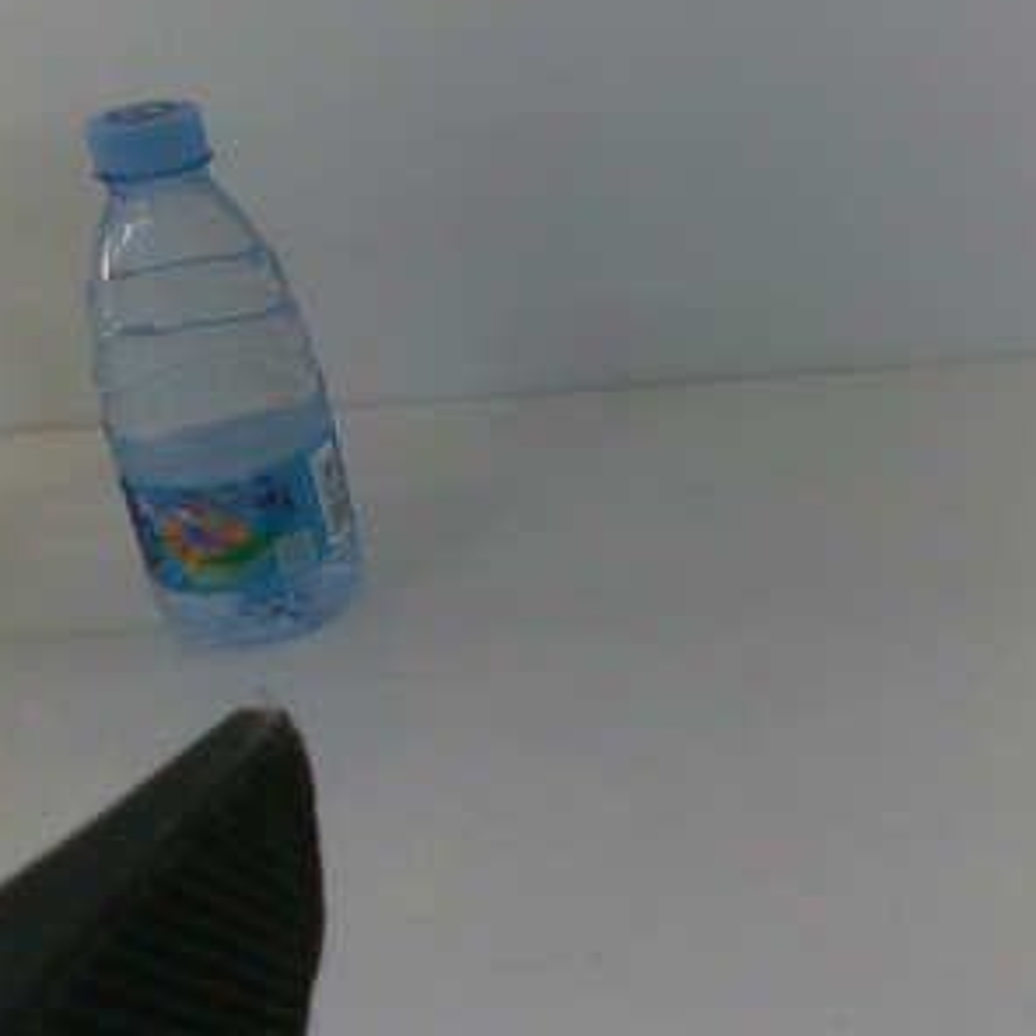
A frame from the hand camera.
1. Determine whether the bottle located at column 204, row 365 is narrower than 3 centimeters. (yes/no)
no
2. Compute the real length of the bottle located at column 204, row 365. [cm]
~16.8 centimeters
